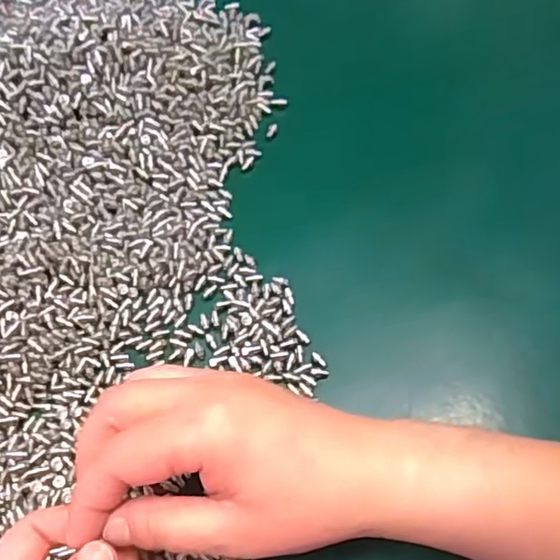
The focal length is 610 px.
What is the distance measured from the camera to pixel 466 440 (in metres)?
0.237

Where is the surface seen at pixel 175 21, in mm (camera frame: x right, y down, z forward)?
(-71, -162, 449)

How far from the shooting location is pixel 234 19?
471 millimetres

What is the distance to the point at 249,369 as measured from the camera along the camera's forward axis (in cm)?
32.4

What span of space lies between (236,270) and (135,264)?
2.28 inches

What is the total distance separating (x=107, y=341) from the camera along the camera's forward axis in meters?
0.330

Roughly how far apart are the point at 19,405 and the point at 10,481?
0.042m

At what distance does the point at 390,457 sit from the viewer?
223mm

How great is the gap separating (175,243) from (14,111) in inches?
5.18

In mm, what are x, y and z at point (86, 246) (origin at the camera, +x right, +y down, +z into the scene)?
(-113, -16, 359)

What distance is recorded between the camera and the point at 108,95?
1.306 feet

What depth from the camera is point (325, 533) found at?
0.213 meters

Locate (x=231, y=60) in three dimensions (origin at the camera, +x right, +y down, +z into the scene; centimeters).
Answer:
(-3.4, -13.6, 44.3)

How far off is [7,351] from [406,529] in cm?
22.4

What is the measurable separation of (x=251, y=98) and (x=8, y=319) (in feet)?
0.688

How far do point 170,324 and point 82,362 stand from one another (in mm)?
53

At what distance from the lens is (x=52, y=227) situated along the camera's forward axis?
36.4cm

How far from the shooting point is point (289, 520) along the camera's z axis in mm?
210
